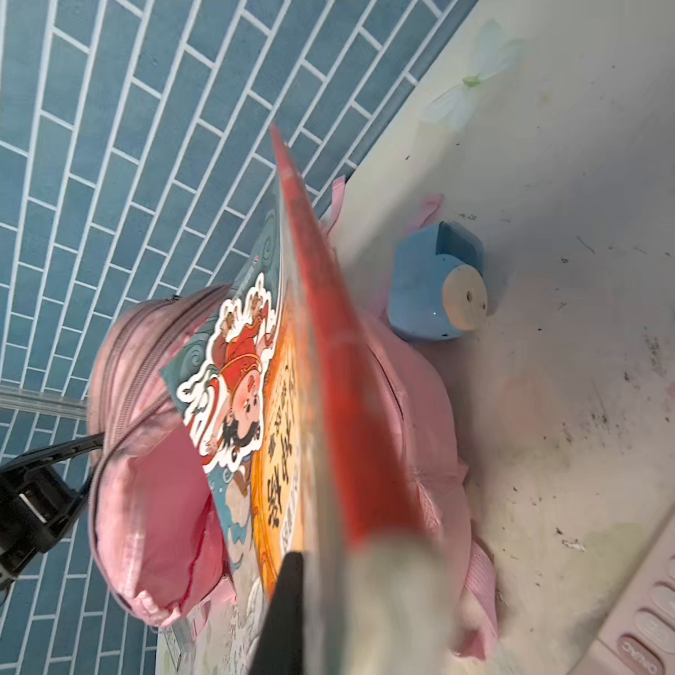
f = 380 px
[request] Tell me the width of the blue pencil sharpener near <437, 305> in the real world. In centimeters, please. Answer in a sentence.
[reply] From the image, the width of the blue pencil sharpener near <437, 305> is estimated at 6.9 cm.
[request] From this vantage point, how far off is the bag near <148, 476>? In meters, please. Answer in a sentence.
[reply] From the viewpoint of this photo, the bag near <148, 476> is 0.279 m away.
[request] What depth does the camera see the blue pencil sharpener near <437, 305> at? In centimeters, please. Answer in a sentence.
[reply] The estimated depth of the blue pencil sharpener near <437, 305> from the camera is 28.1 cm.
